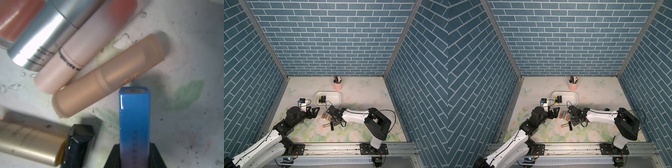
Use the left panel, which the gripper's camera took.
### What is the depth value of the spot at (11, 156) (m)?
0.129m

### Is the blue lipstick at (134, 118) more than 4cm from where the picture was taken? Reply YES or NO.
YES

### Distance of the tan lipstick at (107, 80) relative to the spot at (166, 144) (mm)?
75mm

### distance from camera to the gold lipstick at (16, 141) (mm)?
103mm

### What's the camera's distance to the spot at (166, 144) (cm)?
10.0cm

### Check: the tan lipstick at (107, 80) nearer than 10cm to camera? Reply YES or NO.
YES

